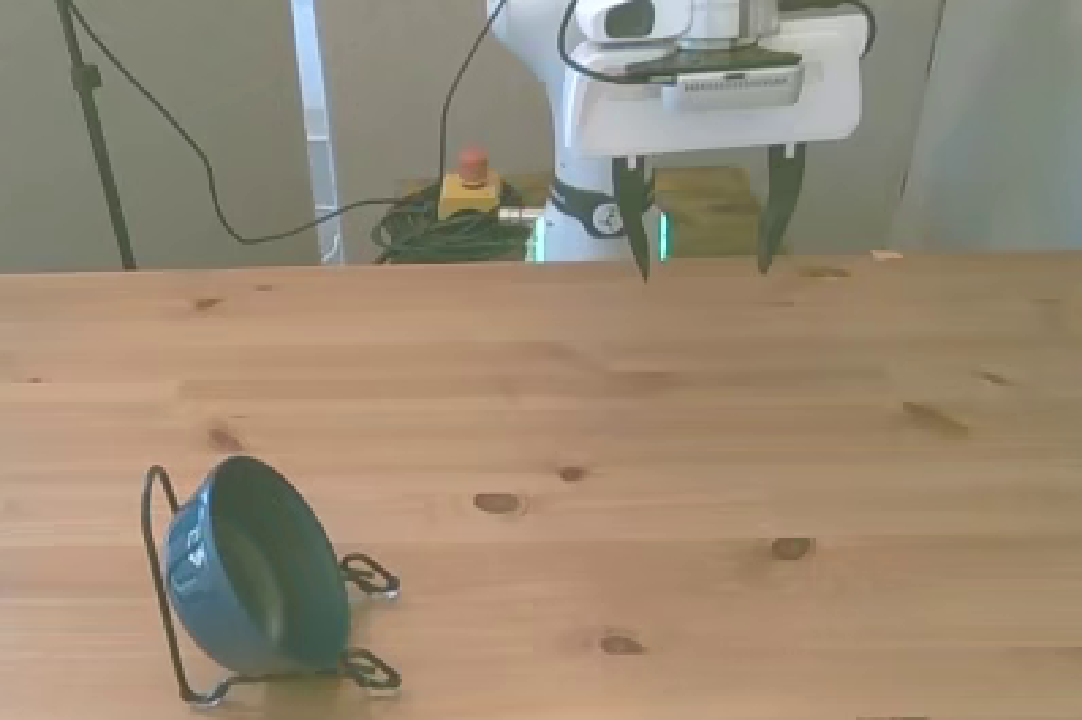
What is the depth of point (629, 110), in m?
0.708
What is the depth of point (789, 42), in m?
0.688
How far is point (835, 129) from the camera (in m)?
0.713
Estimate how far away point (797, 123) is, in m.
0.711
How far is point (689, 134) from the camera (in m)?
0.715
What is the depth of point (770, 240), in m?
0.757
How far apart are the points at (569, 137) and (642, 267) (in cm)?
11.4
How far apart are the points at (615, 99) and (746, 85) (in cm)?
8.6
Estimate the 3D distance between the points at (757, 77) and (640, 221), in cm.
12.2
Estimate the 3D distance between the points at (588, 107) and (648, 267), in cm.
12.9
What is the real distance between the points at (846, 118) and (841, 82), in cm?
2.4
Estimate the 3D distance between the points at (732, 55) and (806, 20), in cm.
6.1
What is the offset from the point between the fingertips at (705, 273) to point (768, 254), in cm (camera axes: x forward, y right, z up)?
-1.8, 4.0, 1.2
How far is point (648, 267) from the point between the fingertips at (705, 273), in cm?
4.6
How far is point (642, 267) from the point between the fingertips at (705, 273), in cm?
5.0
